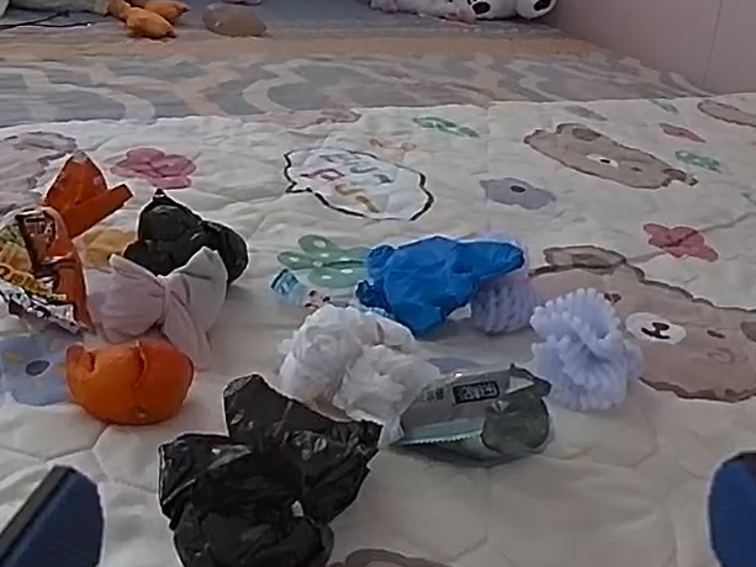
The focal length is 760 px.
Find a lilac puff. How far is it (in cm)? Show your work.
Location: (583, 351)
Edge pixels: (550, 300), (614, 408)
Apparent span = √((614 - 550)² + (408 - 300)²) = 126 px
Physical span ≈ 7.6 cm
Depth = focal length · physical span / apparent span = 760 · 7.6 / 126 = 45.8 cm
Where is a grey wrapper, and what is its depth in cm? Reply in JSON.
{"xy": [479, 413], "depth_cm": 36.3}
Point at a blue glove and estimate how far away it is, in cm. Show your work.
Location: (435, 277)
Edge pixels: (357, 286), (492, 286)
Apparent span = 492 - 357 = 135 px
Physical span ≈ 9.7 cm
Depth = focal length · physical span / apparent span = 760 · 9.7 / 135 = 54.6 cm
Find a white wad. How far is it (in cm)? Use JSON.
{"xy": [349, 358], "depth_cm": 39.1}
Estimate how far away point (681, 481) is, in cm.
38.9
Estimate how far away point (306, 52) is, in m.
1.545
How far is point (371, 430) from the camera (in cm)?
34.5
